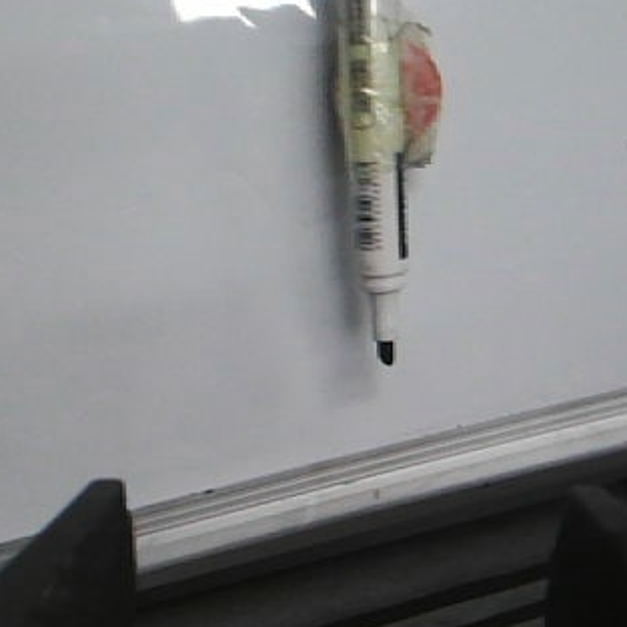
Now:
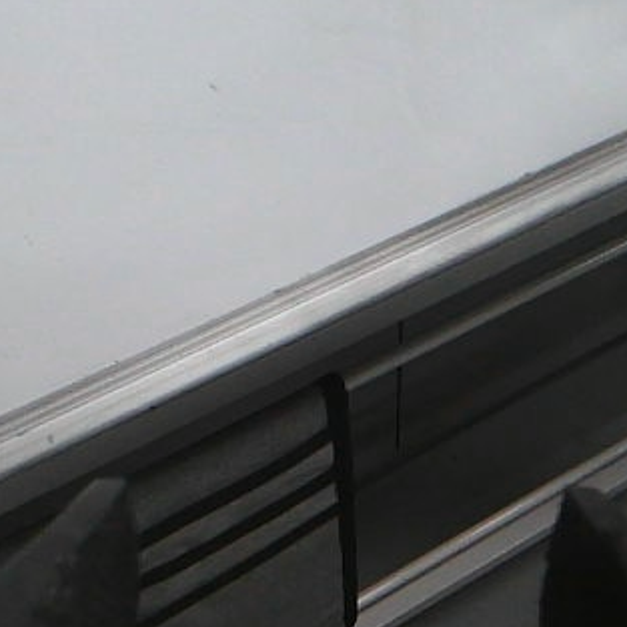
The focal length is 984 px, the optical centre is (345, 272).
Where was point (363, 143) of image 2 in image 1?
out of view
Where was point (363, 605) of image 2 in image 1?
out of view
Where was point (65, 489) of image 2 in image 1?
[349, 540]
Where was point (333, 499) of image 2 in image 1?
hidden
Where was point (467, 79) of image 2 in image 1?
out of view
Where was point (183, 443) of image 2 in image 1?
[472, 517]
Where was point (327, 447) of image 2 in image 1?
hidden
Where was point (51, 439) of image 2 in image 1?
[378, 496]
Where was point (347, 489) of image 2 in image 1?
hidden
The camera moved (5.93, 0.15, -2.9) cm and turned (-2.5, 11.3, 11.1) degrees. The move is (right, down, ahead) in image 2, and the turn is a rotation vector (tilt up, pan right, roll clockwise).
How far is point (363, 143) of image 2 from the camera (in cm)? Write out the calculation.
Match in image 1: out of view, so can't triangulate
Depth by eye ≈ 35.2 cm
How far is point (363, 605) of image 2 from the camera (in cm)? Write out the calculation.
Match in image 1: out of view, so can't triangulate
Depth by eye ≈ 67.1 cm
